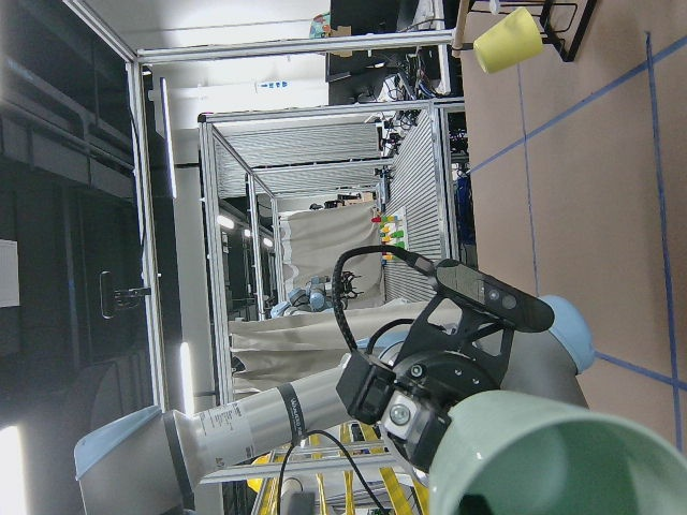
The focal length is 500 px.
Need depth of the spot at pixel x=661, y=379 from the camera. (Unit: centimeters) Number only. 64.3
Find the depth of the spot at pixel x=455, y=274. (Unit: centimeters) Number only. 34.5
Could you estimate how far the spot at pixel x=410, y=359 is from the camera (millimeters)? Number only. 339
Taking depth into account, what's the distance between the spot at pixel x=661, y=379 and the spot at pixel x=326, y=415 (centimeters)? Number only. 44.6
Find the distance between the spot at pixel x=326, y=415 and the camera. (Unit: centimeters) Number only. 70.2
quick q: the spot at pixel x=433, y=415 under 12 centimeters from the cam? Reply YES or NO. NO
